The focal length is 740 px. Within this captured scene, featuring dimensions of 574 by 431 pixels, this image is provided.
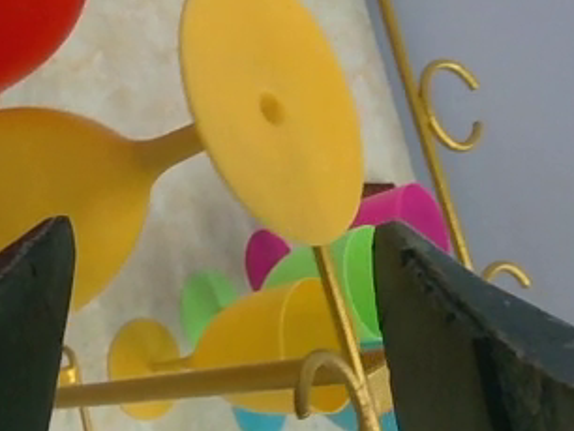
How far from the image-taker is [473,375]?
0.094m

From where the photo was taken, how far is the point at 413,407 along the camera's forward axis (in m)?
0.123

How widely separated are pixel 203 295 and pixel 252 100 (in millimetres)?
469

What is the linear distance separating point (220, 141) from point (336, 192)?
0.150 feet

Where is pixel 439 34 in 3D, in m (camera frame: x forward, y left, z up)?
(1.027, -0.212, 0.254)

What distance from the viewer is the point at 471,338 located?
9.4 centimetres

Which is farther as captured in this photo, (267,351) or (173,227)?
(173,227)

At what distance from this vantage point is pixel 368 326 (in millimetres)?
523

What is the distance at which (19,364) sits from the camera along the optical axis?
0.362ft

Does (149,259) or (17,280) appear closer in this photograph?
(17,280)

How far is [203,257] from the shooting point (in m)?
0.644

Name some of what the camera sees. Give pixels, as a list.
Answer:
- golden wire rack [173,385]

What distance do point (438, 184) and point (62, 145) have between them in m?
0.129

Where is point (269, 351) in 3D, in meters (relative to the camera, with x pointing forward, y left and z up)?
(0.441, 0.011, -0.079)

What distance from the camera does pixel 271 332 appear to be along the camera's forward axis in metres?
0.445

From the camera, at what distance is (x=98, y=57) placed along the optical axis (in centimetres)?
59.6

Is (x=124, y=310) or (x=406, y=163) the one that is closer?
(x=124, y=310)
